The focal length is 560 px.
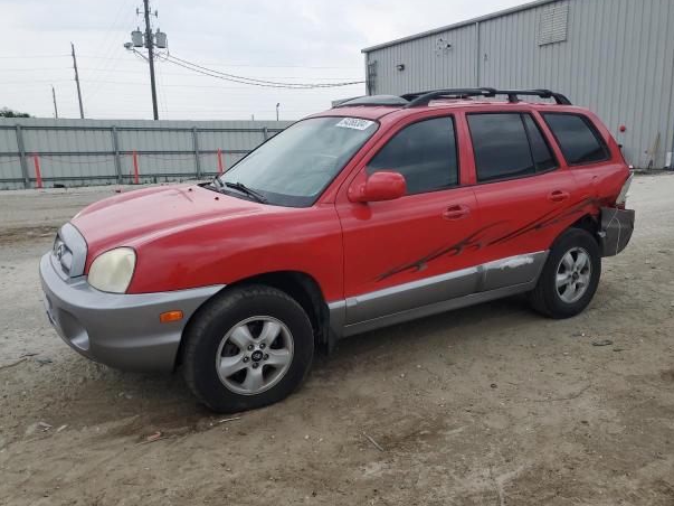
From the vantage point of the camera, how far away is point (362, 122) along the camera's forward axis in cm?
388

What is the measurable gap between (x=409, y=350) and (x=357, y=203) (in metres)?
1.29

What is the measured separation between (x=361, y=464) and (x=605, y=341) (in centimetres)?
249

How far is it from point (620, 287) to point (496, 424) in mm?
3186

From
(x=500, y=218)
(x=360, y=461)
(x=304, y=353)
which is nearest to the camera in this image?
(x=360, y=461)

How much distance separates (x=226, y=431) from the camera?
3072 millimetres

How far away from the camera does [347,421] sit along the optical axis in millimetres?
3176

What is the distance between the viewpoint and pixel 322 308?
3.47 m

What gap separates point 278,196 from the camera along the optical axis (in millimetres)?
3585

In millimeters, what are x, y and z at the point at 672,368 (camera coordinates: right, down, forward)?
(2290, 790, 3791)

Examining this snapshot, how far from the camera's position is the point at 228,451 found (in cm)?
288

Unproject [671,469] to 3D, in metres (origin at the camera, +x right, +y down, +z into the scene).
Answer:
(1.63, 1.05, 2.70)

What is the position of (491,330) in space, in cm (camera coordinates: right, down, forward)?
(125, 63, 451)

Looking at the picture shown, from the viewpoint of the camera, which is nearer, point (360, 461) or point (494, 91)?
point (360, 461)

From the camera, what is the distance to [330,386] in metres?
3.59

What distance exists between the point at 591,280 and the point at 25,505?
436 centimetres

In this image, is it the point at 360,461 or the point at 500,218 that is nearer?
the point at 360,461

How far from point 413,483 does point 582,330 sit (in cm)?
254

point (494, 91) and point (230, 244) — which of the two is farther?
point (494, 91)

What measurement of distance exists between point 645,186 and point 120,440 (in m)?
15.1

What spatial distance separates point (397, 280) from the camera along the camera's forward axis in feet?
12.1

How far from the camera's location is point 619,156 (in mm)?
4929

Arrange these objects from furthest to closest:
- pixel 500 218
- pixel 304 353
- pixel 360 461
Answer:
1. pixel 500 218
2. pixel 304 353
3. pixel 360 461
